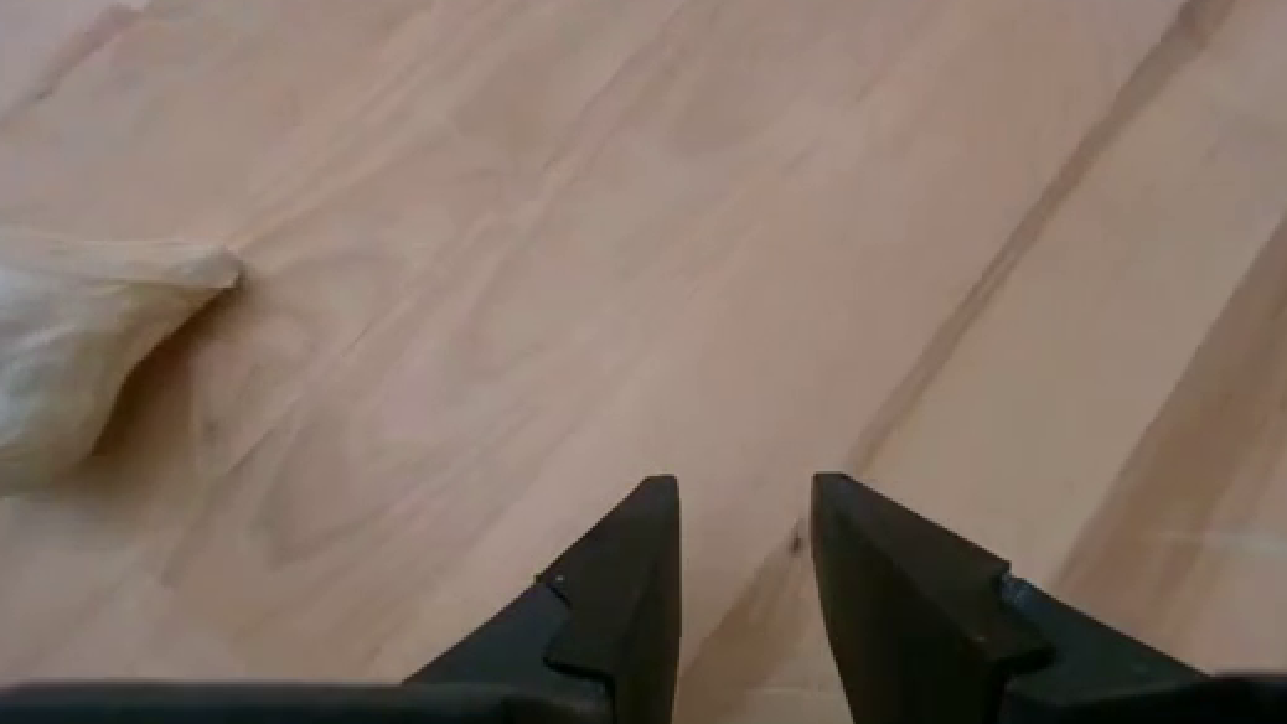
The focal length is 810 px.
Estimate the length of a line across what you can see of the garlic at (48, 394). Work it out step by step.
Real size ≈ 4.4 cm
Endpoints: (44, 486), (56, 236)
Size in the image = √((56 - 44)² + (486 - 236)²) = 250 px
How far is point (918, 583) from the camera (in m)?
0.072
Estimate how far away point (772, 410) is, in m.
0.165
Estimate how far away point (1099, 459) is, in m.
0.165
